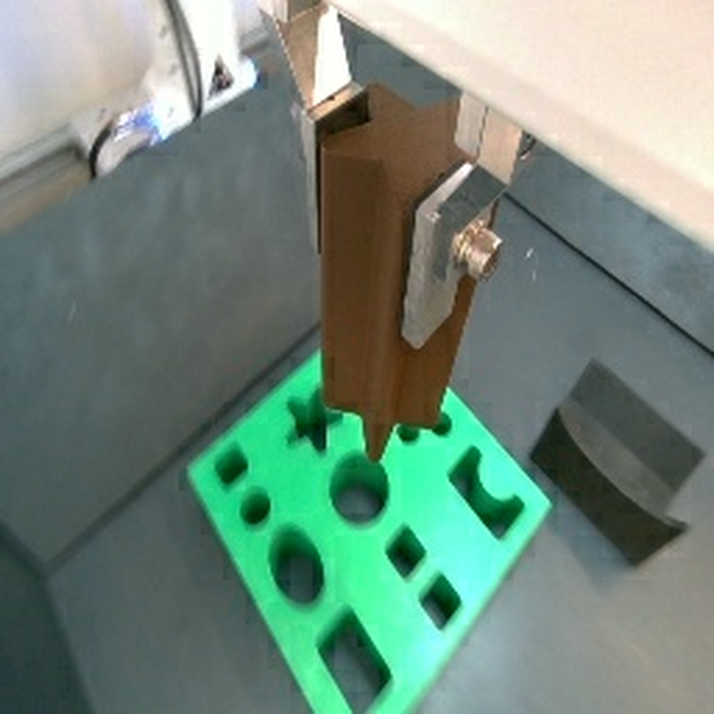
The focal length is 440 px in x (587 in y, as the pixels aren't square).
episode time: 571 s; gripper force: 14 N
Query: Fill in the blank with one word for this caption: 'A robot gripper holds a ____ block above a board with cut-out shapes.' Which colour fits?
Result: Brown
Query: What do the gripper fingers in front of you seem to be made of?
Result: They seem to be made of shiny metal.
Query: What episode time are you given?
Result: 571 s
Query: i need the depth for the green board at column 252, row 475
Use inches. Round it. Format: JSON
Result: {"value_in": 15}
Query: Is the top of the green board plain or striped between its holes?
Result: Plain, with no stripes
